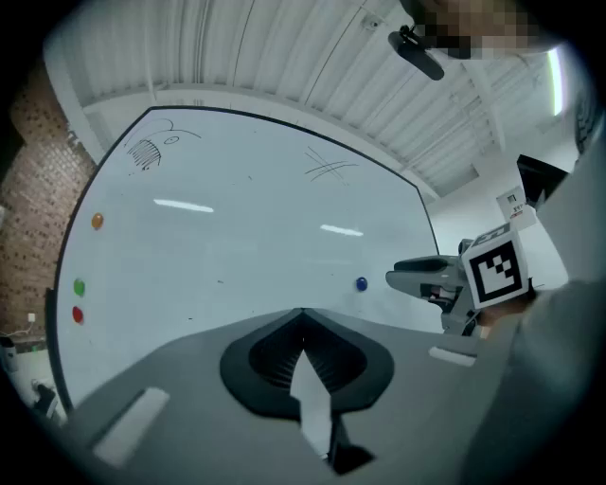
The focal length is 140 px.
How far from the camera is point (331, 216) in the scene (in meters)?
0.32

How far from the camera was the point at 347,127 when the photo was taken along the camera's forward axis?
1.34 m

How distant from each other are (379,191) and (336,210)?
23.0 centimetres

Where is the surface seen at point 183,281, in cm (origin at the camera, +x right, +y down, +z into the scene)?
(-18.1, 6.1, 17.4)

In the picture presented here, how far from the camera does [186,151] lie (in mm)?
231

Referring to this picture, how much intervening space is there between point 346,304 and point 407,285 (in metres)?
0.12

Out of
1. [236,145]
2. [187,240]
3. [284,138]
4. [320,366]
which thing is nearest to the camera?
[320,366]

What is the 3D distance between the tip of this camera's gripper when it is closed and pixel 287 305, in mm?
128

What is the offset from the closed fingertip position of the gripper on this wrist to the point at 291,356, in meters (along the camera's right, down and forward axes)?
(-0.017, 0.032, -0.022)

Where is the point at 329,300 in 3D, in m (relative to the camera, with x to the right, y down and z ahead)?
(0.048, 0.110, 0.251)

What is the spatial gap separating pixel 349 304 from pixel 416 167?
277.3cm

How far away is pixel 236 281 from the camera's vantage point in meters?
0.20

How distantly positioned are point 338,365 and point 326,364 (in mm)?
14

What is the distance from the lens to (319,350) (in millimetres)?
84

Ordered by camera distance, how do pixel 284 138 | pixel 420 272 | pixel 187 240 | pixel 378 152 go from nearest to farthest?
pixel 420 272 < pixel 187 240 < pixel 284 138 < pixel 378 152

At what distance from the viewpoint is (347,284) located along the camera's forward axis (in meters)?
0.28

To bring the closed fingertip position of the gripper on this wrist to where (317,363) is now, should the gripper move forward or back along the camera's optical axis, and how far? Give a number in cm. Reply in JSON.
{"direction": "back", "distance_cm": 2.6}

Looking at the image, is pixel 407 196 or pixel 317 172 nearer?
pixel 317 172

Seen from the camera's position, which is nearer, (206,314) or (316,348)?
(316,348)

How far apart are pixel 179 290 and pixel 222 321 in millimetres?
80

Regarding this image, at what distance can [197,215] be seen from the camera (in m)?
0.21

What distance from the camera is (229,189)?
24.6 cm

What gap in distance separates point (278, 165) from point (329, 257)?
9.39 inches

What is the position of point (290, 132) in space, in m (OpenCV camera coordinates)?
(-0.039, -0.328, 0.368)

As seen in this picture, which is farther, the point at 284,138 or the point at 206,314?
the point at 284,138

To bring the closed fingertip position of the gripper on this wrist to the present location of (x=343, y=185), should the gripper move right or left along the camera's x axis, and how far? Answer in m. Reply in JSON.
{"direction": "right", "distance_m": 0.102}

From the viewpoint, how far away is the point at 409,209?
49.6cm
